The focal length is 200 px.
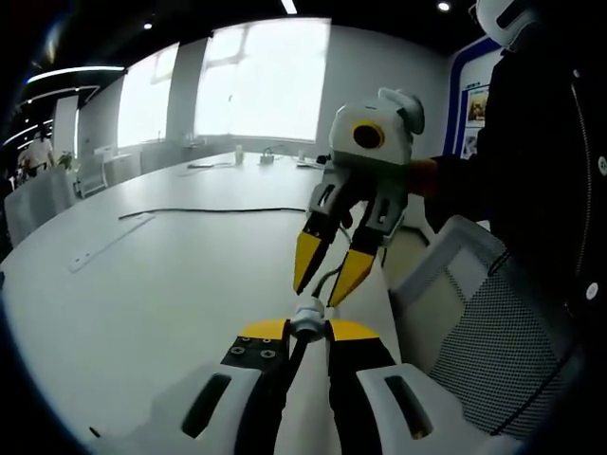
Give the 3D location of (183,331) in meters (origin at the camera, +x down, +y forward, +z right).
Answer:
(0.122, 0.185, -0.148)

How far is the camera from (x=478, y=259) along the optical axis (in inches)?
7.03

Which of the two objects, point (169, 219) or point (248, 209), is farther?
point (248, 209)

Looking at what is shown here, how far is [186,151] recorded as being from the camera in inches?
82.07

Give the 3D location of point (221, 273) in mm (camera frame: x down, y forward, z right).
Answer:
(70, 295, -136)

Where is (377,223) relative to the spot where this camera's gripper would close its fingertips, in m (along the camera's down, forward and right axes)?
(-0.064, 0.046, 0.056)

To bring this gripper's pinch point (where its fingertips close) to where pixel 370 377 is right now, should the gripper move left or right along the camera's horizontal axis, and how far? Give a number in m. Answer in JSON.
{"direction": "right", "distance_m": 0.017}

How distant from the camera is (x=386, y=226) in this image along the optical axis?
15.8 centimetres

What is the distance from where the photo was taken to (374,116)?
133 millimetres

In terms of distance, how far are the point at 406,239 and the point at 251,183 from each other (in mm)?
2140

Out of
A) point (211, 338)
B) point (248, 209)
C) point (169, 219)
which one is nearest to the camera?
point (211, 338)

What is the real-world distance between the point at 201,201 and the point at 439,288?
2.085ft

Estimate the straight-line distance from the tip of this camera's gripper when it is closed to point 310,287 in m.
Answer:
0.180

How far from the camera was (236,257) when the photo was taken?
1.109ft

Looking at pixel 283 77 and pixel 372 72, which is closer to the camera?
pixel 372 72

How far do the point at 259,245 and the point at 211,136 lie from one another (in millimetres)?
2642

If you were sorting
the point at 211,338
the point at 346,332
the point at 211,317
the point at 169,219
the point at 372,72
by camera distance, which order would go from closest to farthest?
the point at 346,332, the point at 211,338, the point at 211,317, the point at 169,219, the point at 372,72

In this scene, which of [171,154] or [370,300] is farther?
[171,154]

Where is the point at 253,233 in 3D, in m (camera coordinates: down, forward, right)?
(0.009, 0.425, -0.115)

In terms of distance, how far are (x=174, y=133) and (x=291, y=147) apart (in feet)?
6.289

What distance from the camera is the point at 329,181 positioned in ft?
0.621

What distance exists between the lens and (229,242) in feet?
1.248

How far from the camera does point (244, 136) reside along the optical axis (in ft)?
7.494

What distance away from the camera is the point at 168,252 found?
314mm

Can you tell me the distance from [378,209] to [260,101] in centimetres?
257.4

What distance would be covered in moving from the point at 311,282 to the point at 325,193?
16.5 cm

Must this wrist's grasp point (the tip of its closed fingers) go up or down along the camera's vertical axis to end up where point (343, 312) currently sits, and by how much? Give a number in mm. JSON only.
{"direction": "down", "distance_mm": 54}
